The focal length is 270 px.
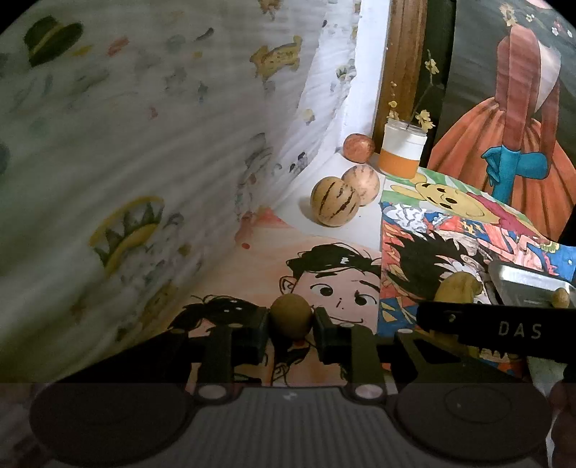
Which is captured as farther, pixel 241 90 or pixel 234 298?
pixel 234 298

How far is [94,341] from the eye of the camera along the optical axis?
3.08 inches

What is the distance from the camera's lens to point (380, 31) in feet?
1.298

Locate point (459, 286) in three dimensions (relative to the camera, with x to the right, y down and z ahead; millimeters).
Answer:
(130, 29, 174)

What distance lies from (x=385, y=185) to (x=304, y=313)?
0.352 metres

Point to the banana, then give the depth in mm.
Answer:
(457, 286), 174 mm

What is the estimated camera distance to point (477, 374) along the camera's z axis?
0.057 metres

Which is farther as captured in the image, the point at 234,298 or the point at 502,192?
the point at 502,192

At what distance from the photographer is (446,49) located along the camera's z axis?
0.486 m

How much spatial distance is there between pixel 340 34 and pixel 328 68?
2.34 inches

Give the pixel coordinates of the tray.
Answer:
(529, 279)

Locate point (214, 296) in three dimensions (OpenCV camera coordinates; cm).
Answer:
(-5.1, 3.3, 17.6)

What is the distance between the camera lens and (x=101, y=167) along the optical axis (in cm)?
6.6

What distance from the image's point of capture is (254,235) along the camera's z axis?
0.231 meters

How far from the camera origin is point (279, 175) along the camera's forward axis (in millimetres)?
233

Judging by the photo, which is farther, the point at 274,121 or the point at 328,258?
the point at 328,258

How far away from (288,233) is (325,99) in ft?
0.521

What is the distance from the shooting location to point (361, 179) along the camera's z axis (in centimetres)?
31.4

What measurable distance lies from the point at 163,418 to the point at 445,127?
0.837 meters

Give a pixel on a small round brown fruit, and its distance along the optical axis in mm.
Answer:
(291, 315), 145 mm
